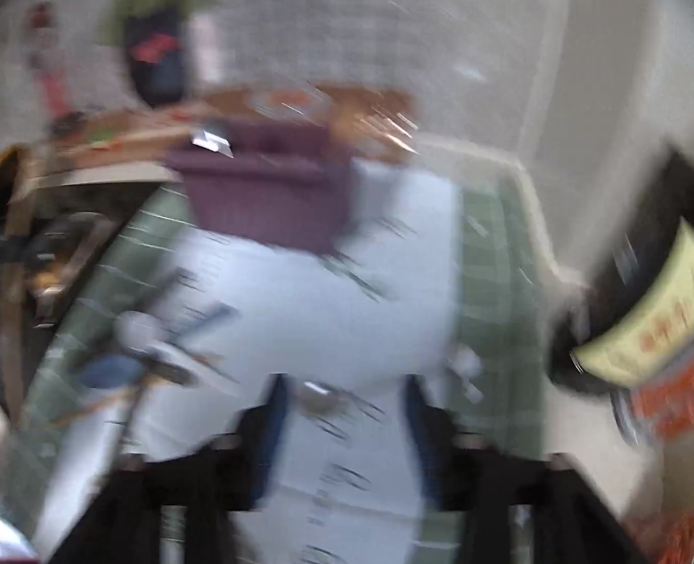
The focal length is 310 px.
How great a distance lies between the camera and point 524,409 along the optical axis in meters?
0.183

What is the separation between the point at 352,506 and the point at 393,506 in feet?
0.089

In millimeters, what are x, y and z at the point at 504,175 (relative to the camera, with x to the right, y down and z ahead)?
(203, -141, 355)

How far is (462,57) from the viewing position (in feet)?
0.888

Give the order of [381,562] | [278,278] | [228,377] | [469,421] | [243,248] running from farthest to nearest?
[243,248] > [278,278] > [228,377] > [469,421] > [381,562]

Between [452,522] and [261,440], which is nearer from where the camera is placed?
[261,440]

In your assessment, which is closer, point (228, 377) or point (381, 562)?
point (381, 562)

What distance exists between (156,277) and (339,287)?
0.646 feet

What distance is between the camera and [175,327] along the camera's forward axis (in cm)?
25.3

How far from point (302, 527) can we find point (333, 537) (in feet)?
0.070

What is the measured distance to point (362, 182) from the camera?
381 mm

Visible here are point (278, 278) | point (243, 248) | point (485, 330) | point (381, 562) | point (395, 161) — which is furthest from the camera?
point (395, 161)

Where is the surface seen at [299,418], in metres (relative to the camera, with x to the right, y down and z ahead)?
(-0.034, 0.096, 0.206)

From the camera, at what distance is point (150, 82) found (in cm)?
36.2

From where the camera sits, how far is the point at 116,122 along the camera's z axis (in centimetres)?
43.2

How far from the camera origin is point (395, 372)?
228 millimetres

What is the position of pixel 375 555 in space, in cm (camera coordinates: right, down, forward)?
(1.8, 17.1, 14.1)

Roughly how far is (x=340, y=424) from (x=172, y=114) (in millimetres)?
520

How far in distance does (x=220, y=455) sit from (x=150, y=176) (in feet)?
1.719

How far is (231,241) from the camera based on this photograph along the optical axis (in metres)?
0.318

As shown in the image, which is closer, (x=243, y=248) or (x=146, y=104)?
(x=243, y=248)

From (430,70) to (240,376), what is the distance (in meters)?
0.372

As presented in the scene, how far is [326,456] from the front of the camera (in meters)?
0.188
